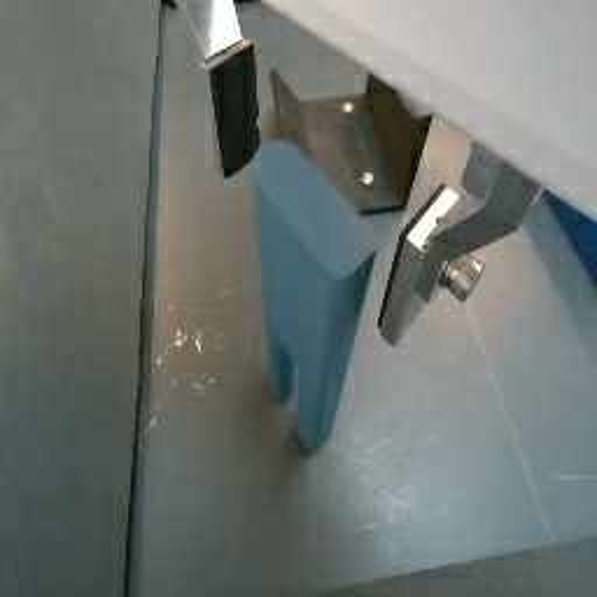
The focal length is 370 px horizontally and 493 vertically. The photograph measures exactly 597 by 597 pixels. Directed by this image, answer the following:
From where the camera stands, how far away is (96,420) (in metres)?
0.218

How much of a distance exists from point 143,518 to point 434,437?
19.1 centimetres

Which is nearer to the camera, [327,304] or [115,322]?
[327,304]

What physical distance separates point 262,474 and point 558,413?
0.675 ft

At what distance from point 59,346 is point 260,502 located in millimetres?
142

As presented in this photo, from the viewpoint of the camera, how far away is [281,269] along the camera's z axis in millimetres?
144

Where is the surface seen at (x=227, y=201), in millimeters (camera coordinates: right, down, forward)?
(-58, -65, 327)

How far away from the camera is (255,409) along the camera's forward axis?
0.251 metres

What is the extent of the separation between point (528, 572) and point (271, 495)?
0.483 ft

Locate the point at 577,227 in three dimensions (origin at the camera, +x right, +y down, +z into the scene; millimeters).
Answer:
(242, -45, 306)

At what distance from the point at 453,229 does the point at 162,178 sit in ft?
0.980

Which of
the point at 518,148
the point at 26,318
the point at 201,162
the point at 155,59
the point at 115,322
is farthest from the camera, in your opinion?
the point at 155,59

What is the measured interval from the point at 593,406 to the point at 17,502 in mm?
354

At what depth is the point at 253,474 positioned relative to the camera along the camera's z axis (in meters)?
0.233

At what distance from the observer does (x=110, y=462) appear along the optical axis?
216 millimetres

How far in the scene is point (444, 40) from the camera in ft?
0.216

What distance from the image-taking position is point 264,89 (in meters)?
0.393

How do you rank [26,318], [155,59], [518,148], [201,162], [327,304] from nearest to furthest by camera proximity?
1. [518,148]
2. [327,304]
3. [26,318]
4. [201,162]
5. [155,59]

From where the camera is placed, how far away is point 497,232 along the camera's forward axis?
91mm

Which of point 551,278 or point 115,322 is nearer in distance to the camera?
point 115,322

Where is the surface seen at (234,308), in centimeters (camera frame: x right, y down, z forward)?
(-4.4, 0.6, 28.2)

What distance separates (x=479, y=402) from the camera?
25.3 cm

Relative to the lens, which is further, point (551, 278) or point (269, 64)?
point (269, 64)
